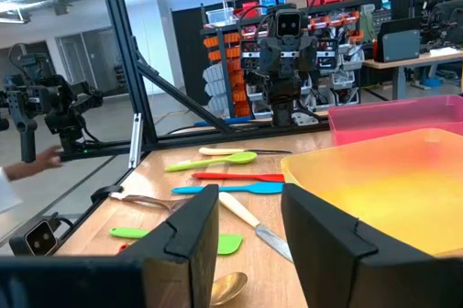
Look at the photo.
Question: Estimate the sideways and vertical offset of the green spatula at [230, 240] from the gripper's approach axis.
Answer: 0.2cm right / 19.9cm down

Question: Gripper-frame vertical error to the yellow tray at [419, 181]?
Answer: 15.3cm down

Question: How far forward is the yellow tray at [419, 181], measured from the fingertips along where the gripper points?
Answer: ~30.4cm

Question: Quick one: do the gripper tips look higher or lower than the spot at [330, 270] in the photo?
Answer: Higher

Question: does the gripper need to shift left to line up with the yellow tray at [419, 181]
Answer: Nope

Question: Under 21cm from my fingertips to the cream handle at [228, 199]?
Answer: Nope

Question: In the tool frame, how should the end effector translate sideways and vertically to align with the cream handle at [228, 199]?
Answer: 0.2cm right / 19.0cm down

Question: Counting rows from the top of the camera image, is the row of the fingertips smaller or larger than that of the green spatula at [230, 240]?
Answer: Smaller

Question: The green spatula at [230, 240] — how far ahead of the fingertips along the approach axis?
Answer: ~22.5cm

